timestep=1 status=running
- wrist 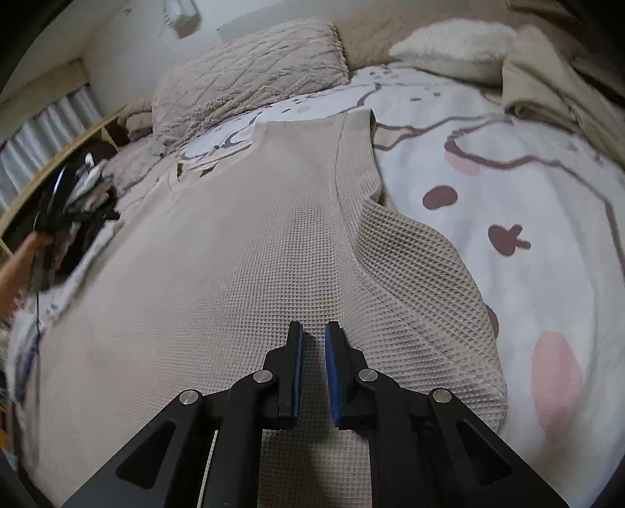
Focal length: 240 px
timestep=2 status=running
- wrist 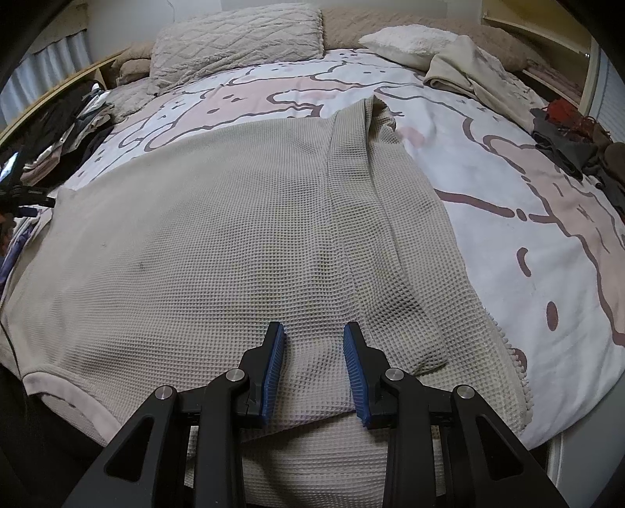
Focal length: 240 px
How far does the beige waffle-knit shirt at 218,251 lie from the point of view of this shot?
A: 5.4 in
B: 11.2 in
A
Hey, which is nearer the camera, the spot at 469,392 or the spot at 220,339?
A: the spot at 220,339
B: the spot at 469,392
B
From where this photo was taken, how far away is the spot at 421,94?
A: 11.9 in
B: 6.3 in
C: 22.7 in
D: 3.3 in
A
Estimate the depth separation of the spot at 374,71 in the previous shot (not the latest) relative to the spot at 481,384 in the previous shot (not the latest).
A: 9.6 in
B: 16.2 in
B
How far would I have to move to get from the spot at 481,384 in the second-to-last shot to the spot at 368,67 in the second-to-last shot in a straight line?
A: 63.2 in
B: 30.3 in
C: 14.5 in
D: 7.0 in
B
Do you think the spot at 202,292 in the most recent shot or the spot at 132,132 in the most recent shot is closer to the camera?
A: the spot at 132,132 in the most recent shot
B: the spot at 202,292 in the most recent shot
B
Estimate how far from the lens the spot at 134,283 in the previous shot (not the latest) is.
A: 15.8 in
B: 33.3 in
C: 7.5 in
C
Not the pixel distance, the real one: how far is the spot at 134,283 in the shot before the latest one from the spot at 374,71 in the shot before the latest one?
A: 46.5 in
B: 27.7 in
B
